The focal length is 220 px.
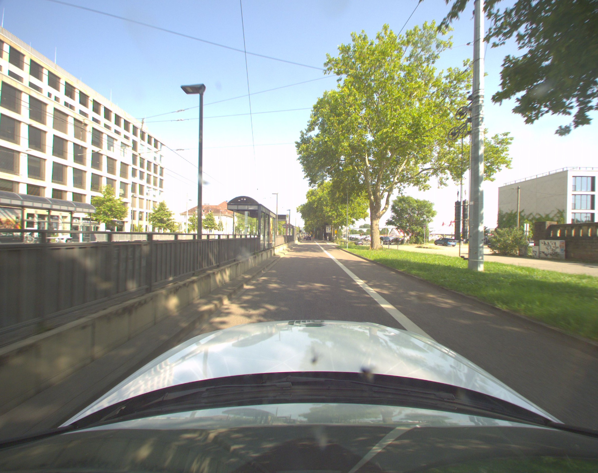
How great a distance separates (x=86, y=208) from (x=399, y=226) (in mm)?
43628

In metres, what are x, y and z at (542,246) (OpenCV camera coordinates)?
(15.45, 0.69, 14.44)

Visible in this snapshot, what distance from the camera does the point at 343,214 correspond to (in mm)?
43406

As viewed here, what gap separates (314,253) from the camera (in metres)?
18.3

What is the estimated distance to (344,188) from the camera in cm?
2806

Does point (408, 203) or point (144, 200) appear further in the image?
point (144, 200)

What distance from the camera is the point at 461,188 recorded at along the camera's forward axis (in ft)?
31.0

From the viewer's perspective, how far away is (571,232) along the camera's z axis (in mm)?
13500

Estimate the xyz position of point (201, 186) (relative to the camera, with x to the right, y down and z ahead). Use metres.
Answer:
(-2.57, -1.22, 5.64)

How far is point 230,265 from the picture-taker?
22.7 ft

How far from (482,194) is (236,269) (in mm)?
9849

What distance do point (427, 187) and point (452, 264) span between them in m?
18.7

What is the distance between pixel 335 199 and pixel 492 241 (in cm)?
1576

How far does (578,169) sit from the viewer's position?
40.7m

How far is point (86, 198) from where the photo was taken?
36011mm

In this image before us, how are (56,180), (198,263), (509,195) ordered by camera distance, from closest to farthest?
1. (198,263)
2. (56,180)
3. (509,195)

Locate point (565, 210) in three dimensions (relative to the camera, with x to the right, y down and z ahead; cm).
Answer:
(4827, -446, 4112)

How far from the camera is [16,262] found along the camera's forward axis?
957 cm

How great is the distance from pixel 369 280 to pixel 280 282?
2895 millimetres

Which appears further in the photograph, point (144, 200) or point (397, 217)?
point (144, 200)

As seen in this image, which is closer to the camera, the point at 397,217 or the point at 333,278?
the point at 333,278

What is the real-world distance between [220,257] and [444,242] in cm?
4555

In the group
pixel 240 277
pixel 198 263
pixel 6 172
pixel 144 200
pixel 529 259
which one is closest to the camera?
pixel 198 263
